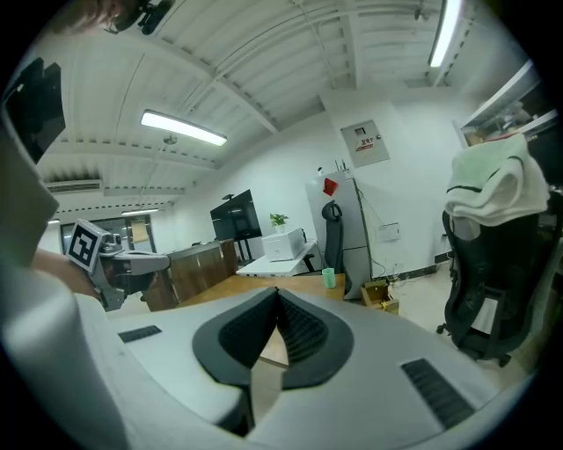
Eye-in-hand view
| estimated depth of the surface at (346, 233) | 130.4 cm. |
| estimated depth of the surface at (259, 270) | 115.6 cm. |
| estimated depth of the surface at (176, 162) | 203.7 cm. |
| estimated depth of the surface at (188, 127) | 120.2 cm. |
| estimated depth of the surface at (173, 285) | 108.3 cm. |
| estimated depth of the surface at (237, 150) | 254.6 cm. |
